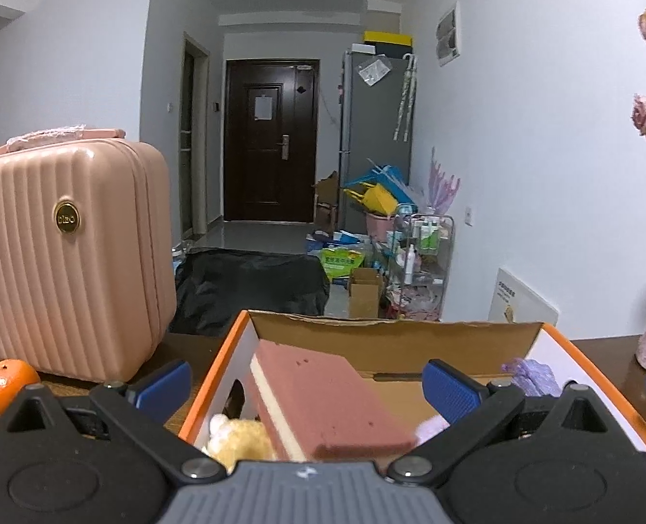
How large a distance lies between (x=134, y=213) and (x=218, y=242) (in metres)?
3.591

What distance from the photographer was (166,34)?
2306 millimetres

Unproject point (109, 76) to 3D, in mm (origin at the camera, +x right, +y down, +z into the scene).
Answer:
(-1523, -1367, 2038)

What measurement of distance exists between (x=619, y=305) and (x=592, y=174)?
0.364m

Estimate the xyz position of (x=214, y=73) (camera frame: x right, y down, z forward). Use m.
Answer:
(-1.255, -2.246, 3.741)

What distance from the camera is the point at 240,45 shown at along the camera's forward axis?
3.930 meters

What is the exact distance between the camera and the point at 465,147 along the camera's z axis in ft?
5.567

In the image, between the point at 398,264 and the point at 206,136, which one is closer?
the point at 398,264

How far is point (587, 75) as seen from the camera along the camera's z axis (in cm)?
72.9

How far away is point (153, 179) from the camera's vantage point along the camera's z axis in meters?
0.324

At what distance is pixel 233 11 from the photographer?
3.529 m

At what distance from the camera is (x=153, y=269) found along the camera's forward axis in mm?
334

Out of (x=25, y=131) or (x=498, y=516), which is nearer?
(x=498, y=516)

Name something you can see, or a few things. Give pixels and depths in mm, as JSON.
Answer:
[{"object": "pink ribbed suitcase", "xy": [48, 251], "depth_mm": 247}, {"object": "yellow plush toy", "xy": [237, 439], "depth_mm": 179}, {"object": "purple cloth", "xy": [531, 377], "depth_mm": 259}]

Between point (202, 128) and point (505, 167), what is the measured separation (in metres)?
3.196

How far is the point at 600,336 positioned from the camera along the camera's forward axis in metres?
0.727

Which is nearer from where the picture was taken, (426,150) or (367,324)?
(367,324)

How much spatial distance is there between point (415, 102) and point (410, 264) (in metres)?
1.436
